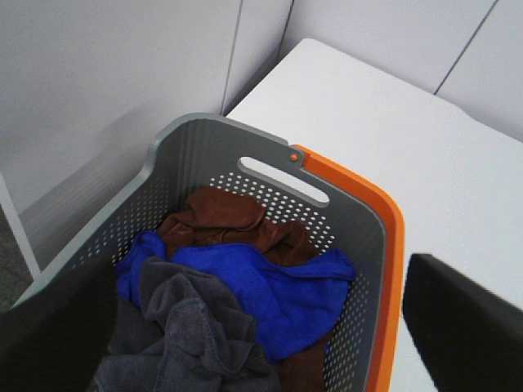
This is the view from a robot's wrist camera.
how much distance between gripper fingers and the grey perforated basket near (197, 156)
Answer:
370mm
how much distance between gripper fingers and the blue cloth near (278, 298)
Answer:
365mm
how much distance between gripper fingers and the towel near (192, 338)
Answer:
257mm
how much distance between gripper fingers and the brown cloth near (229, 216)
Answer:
373mm
